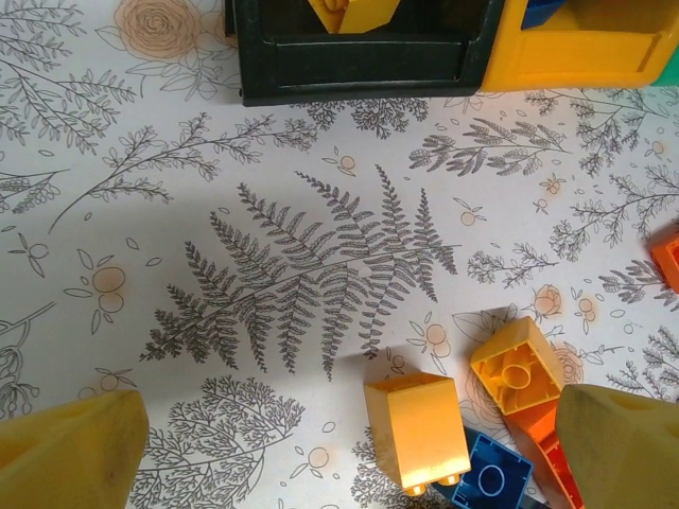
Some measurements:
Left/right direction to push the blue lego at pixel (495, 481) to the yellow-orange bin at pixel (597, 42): right.
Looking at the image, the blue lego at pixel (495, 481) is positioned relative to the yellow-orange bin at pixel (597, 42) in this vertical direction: down.
